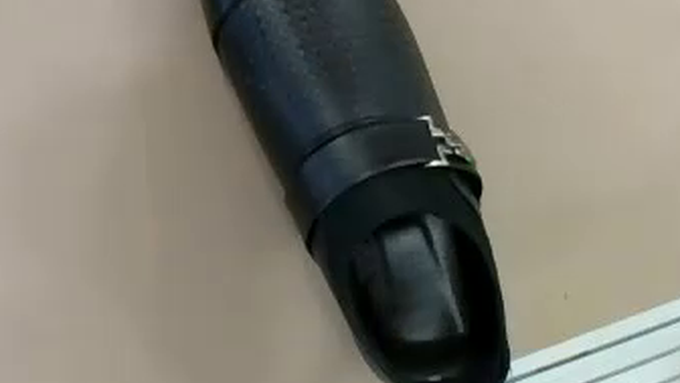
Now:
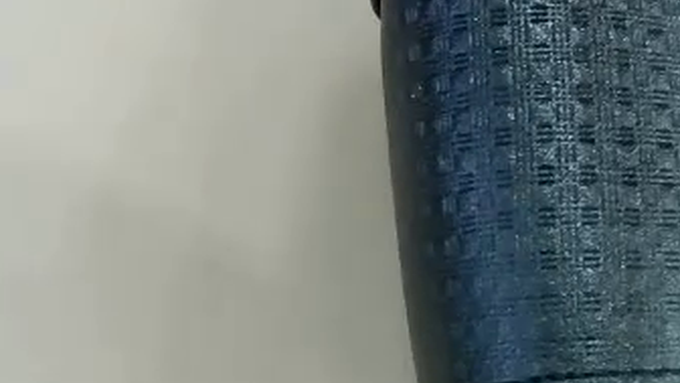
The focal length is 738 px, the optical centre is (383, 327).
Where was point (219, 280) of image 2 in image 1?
[174, 200]
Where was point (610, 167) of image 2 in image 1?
[314, 62]
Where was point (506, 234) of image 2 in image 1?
[288, 96]
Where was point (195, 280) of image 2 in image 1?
[162, 204]
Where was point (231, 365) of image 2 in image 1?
[191, 246]
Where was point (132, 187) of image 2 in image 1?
[120, 166]
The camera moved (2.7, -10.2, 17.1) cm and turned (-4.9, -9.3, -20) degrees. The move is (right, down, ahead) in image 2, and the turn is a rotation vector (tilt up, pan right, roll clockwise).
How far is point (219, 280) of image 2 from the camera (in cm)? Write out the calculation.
Same point in image 1: (174, 200)
Lens distortion: too large to triangulate
Depth ≈ 18.1 cm
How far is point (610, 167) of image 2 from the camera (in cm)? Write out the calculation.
Same point in image 1: (314, 62)
Lens distortion: too large to triangulate
Depth ≈ 9.8 cm
